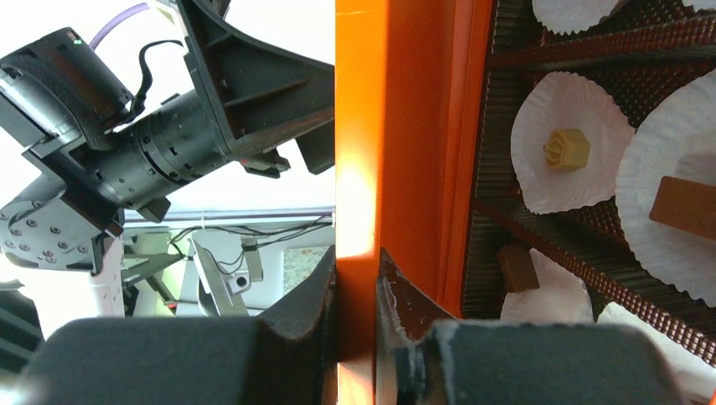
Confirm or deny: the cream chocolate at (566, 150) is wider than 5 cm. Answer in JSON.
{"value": false}
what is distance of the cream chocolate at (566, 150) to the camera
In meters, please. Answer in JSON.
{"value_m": 0.22}
